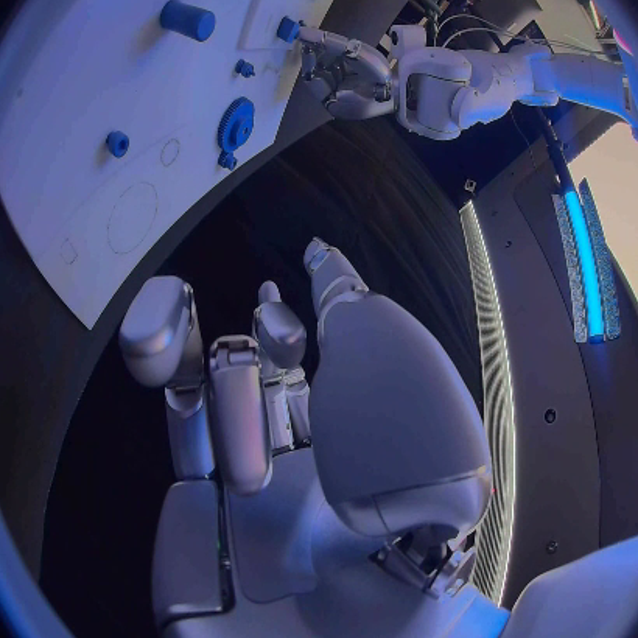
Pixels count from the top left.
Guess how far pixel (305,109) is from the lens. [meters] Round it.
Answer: 0.43 meters
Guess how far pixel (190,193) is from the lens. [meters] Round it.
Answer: 0.23 meters
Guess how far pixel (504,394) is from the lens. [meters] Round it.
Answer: 1.17 meters
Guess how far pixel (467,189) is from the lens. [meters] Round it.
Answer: 2.13 meters
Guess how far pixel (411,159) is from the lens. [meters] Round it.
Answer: 1.84 meters
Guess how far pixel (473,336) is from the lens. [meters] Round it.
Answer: 1.53 meters
